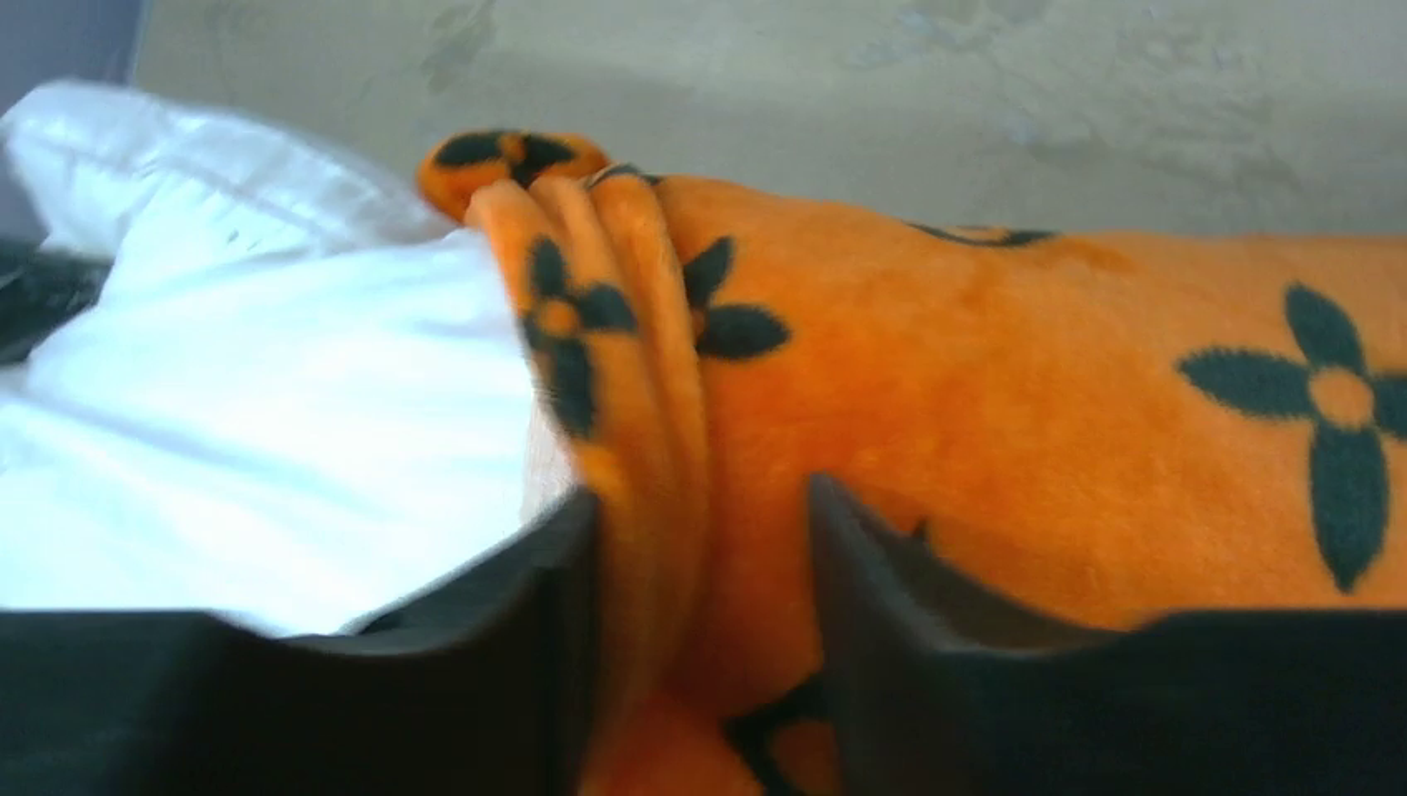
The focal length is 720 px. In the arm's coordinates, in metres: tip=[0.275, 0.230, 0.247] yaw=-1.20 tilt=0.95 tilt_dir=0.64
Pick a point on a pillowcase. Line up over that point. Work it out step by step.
Pillowcase: pixel (1029, 382)
Spot straight below the gripper: (709, 483)
Gap right in the image: about 0.063 m
Gap up in the image: about 0.021 m
Image right, in the arm's axes = (cos(yaw), sin(yaw)) = (cos(-1.20), sin(-1.20)) = (0.362, -0.932)
Image up, in the arm's axes = (-sin(yaw), cos(yaw)) = (0.932, 0.362)
Move = gap right * image right + gap up * image up = 0.063 * (0.362, -0.932) + 0.021 * (0.932, 0.362) = (0.042, -0.051) m
New position = tip + move = (0.275, 0.230) + (0.042, -0.051) = (0.317, 0.179) m
Length of the move = sqrt(0.042^2 + (-0.051)^2) = 0.066 m
Lined up before the move (within 0.02 m)? 0.066 >= 0.02, so no
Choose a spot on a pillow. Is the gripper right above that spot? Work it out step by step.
Pillow: pixel (251, 417)
Spot straight below the gripper: (709, 483)
Gap right in the image: about -0.137 m
Gap up in the image: about 0.014 m
Image right, in the arm's axes = (cos(yaw), sin(yaw)) = (cos(-1.20), sin(-1.20)) = (0.362, -0.932)
Image up, in the arm's axes = (-sin(yaw), cos(yaw)) = (0.932, 0.362)
Move = gap right * image right + gap up * image up = -0.137 * (0.362, -0.932) + 0.014 * (0.932, 0.362) = (-0.037, 0.133) m
New position = tip + move = (0.275, 0.230) + (-0.037, 0.133) = (0.238, 0.363) m
Length of the move = sqrt((-0.037)^2 + 0.133^2) = 0.138 m
Lined up (within 0.02 m)? 0.138 >= 0.02, so no
